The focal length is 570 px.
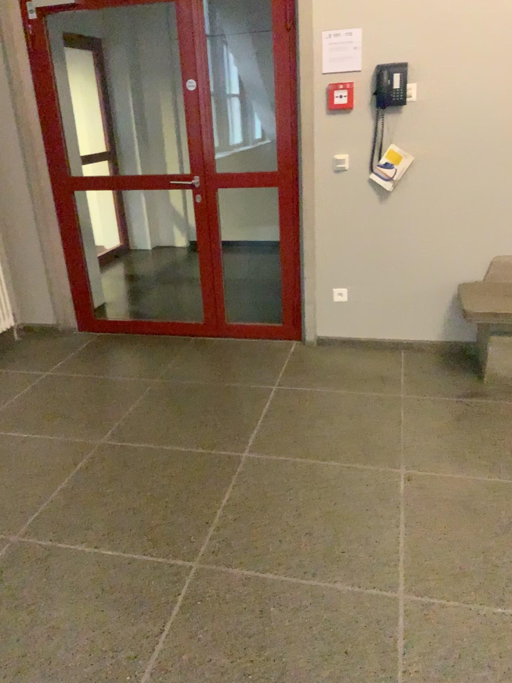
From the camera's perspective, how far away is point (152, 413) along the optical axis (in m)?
2.98

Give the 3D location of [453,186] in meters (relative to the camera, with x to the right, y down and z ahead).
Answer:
(1.11, -0.82, 3.17)

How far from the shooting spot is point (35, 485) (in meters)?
2.43

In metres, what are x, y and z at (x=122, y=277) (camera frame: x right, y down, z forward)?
(-1.15, -0.49, 4.93)

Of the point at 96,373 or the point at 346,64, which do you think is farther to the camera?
the point at 96,373

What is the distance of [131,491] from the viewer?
7.77ft

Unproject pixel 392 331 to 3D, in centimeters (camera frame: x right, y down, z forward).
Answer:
(87, -2, 359)

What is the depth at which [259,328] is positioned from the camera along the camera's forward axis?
12.8 ft

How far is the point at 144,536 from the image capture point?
210 cm

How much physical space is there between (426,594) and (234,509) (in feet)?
2.53

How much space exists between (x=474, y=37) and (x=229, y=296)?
2.14 m

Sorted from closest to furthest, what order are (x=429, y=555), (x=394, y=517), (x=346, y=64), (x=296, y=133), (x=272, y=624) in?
(x=272, y=624)
(x=429, y=555)
(x=394, y=517)
(x=346, y=64)
(x=296, y=133)

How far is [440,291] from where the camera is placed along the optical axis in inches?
134

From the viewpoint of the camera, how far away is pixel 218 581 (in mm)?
1881

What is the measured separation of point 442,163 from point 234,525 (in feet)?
7.36

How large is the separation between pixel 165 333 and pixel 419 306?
5.71 feet

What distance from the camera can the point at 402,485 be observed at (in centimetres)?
231

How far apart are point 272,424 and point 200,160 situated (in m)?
1.75

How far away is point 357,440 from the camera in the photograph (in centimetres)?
265

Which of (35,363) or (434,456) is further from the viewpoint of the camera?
(35,363)

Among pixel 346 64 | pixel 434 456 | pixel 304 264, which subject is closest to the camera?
pixel 434 456

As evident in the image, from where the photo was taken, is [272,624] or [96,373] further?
[96,373]

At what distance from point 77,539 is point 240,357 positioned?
1.72 meters
